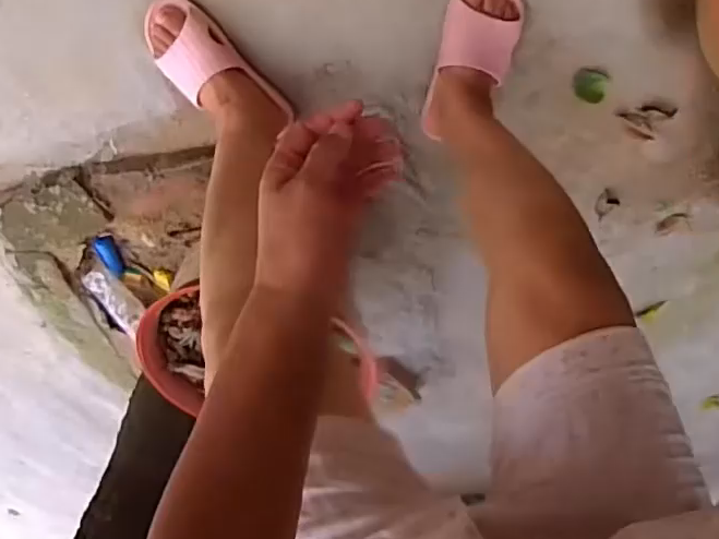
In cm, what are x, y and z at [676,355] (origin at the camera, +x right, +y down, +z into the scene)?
(69.5, 22.1, 139.8)

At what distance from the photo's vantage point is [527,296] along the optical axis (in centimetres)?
53.7

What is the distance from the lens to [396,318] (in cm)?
118.3

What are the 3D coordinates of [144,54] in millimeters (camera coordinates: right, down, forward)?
(-306, -278, 866)

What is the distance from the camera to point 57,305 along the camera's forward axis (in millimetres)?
1223

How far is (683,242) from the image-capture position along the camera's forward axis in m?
1.16

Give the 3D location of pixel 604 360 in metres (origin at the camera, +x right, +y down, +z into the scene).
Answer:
(0.179, 0.073, 0.479)

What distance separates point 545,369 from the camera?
0.50 metres

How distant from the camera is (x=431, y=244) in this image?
3.519 feet

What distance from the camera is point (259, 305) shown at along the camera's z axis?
0.40 meters

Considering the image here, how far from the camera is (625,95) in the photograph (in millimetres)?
904

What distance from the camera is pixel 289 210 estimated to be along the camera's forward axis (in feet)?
1.36
